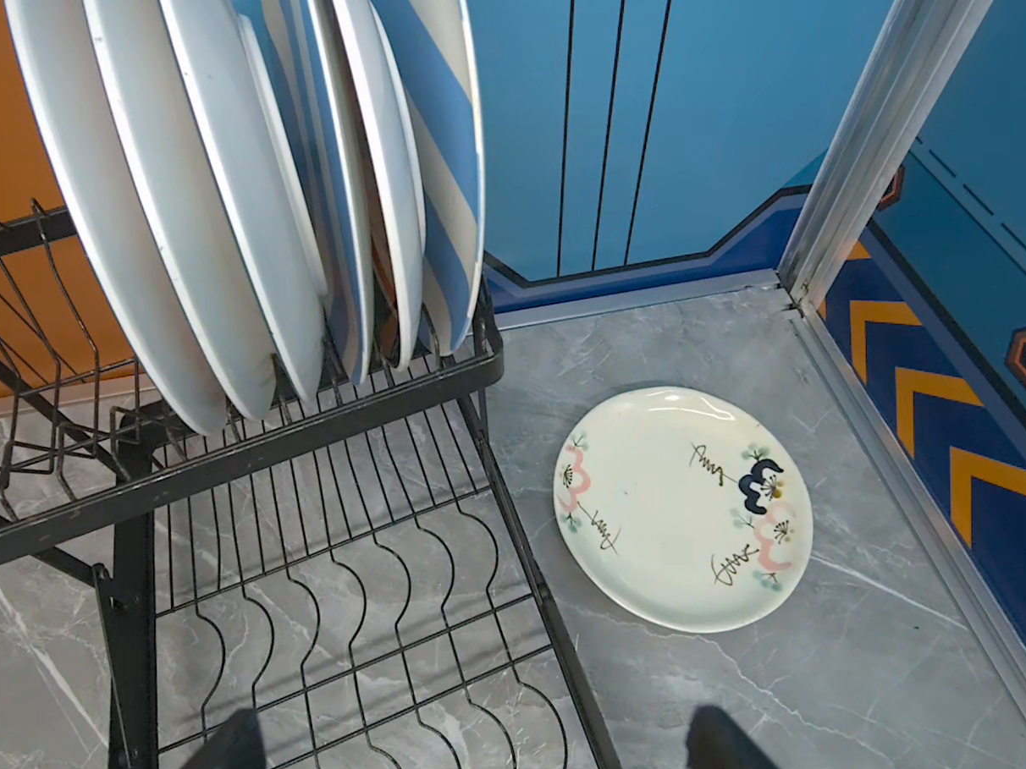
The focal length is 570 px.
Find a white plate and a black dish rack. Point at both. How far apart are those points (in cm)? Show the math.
White plate: pixel (678, 487), depth ≈ 47.5 cm
Black dish rack: pixel (322, 586), depth ≈ 45.9 cm
Difference in the image plane ≈ 30.1 cm
Depth difference = 47.5 - 45.9 = 1.6 cm
Distance = √(difference in the image plane² + depth difference²) = √(30.1² + 1.6²) = 30.1 cm
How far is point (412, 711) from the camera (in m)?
0.405
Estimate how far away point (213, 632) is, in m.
0.446
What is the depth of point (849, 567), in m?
0.437
